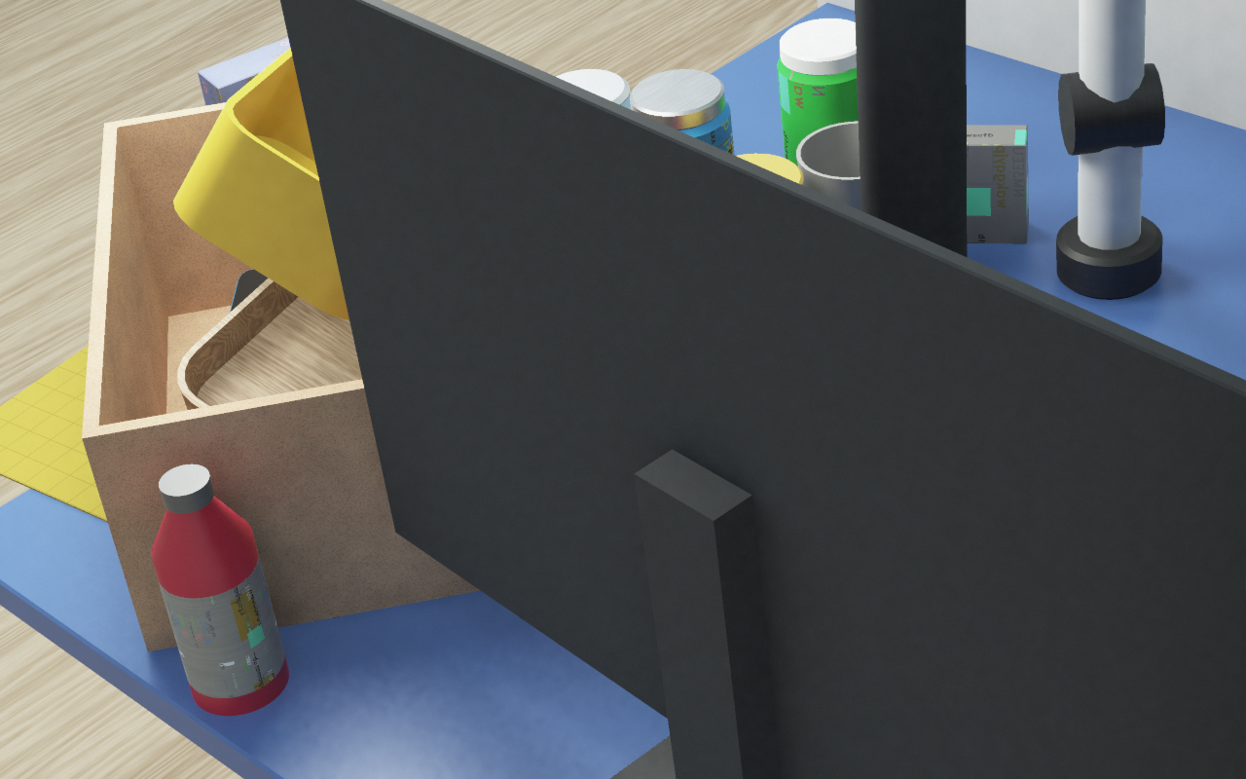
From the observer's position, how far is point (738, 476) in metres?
1.084

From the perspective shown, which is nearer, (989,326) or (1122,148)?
(989,326)

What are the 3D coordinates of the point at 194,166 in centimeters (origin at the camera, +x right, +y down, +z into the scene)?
(-26.9, -13.9, 145.0)

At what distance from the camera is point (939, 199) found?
1114mm

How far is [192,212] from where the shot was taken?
1446 mm

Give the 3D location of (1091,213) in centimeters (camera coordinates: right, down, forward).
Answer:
(33.4, -12.5, 164.8)

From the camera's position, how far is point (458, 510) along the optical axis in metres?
1.333

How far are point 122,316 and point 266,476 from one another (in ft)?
0.693

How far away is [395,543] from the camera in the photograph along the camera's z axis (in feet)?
4.752

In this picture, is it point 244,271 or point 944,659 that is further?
point 244,271

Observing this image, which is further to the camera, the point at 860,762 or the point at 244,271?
the point at 244,271

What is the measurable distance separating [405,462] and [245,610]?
0.434ft

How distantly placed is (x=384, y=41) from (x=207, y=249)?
646 mm

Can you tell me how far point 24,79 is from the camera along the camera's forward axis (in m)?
3.850

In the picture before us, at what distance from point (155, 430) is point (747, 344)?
0.483 metres

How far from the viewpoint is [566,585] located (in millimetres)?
1273

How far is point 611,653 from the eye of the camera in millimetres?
1270

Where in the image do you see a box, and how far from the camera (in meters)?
(997, 184), 1.715 meters
